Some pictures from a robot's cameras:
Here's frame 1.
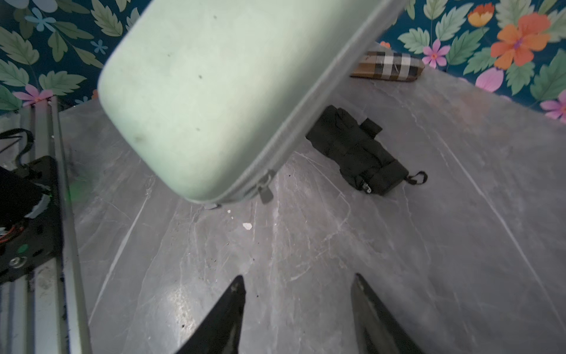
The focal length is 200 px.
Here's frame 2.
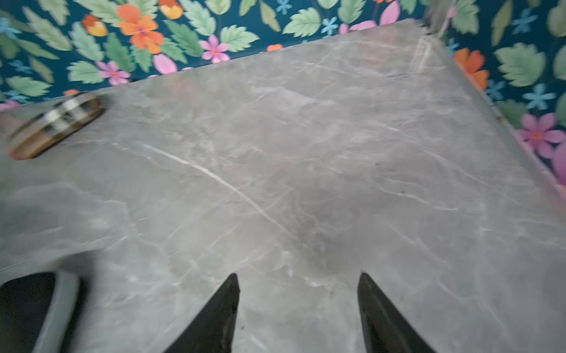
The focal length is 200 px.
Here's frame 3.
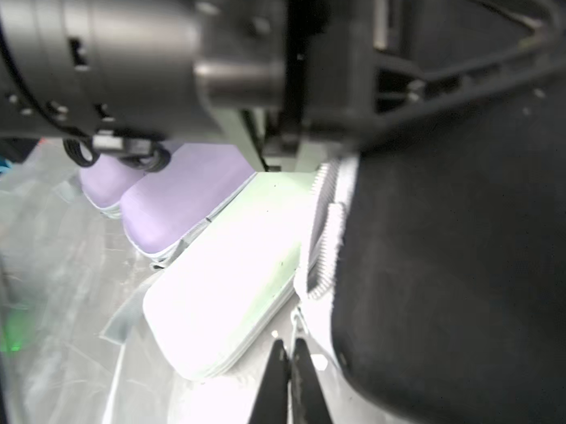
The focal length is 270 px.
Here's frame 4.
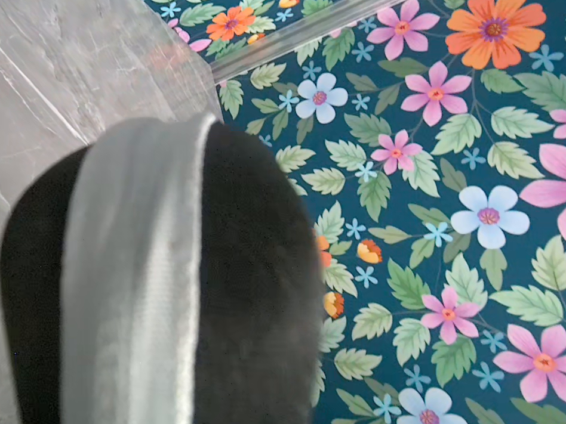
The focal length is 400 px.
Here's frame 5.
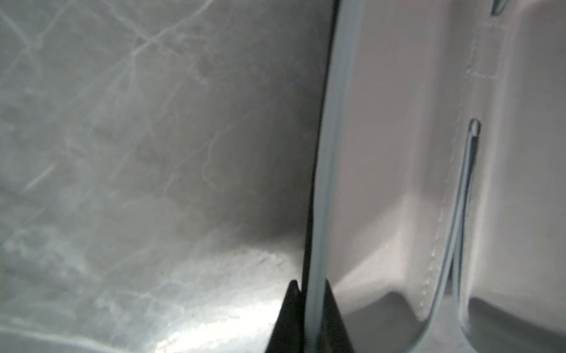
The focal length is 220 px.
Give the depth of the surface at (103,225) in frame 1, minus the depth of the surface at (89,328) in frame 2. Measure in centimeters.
6.4

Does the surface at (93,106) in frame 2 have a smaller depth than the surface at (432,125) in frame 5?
No.

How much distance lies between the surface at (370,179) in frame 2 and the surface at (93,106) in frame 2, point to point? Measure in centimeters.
52.0

